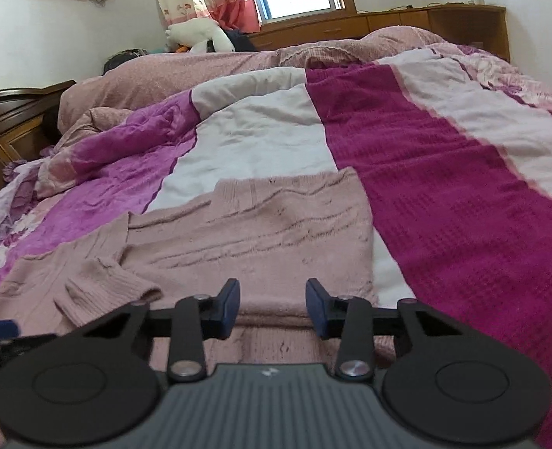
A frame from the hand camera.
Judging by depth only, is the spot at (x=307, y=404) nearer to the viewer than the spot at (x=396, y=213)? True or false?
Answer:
true
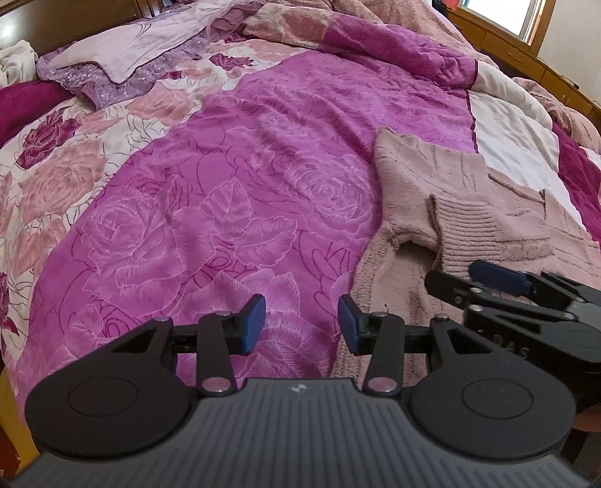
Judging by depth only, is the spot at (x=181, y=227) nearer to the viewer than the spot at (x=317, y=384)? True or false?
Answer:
false
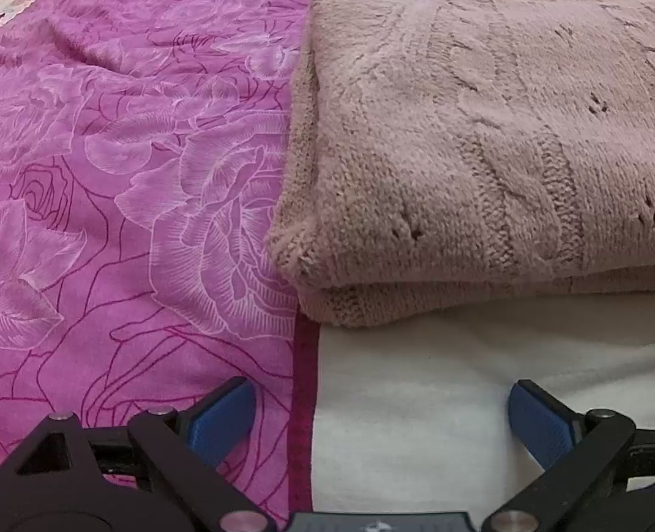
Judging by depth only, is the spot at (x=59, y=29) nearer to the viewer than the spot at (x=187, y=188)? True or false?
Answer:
false
